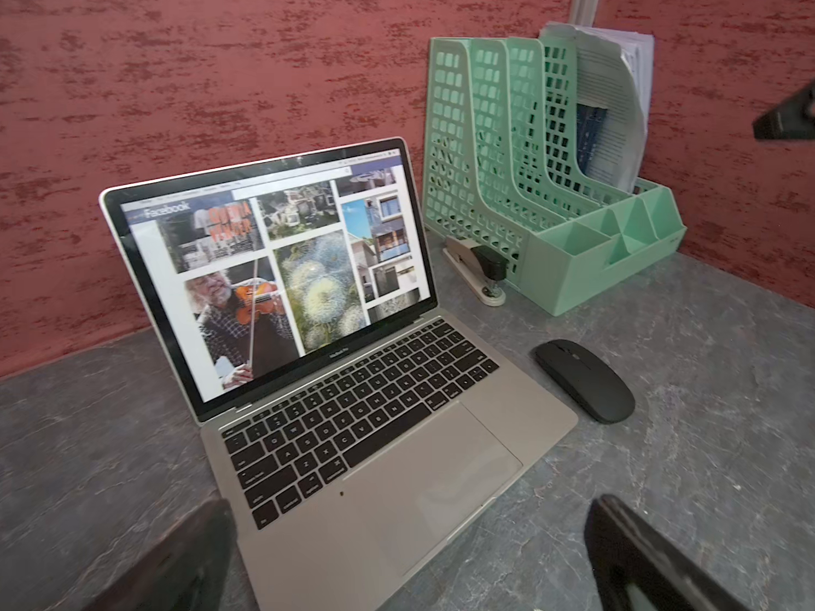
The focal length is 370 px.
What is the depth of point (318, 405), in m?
0.375
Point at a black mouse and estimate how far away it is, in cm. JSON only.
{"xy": [587, 378], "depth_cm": 39.5}
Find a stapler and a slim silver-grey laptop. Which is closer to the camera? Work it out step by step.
Stapler: at (481, 266), depth ≈ 51.3 cm
Slim silver-grey laptop: at (372, 424), depth ≈ 35.9 cm
Comparison: 35.9 < 51.3
Answer: slim silver-grey laptop
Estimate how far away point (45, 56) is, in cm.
33.8
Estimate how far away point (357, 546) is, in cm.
27.7
